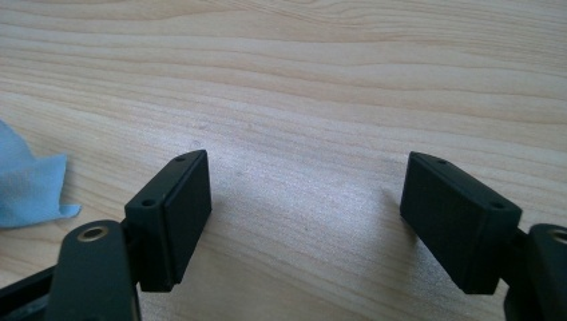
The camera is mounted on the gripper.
3D distance between pixel (35, 79) and pixel (431, 50):
7in
pixel (265, 306) distance to camera:
3in
pixel (431, 50) to pixel (466, 220) depth separation:
3in
which farther pixel (347, 30) or pixel (104, 177):
pixel (347, 30)
dist pixel (104, 177) to pixel (466, 220):
5in
pixel (35, 79) depth value:
5in
viewer distance to pixel (250, 119):
5in
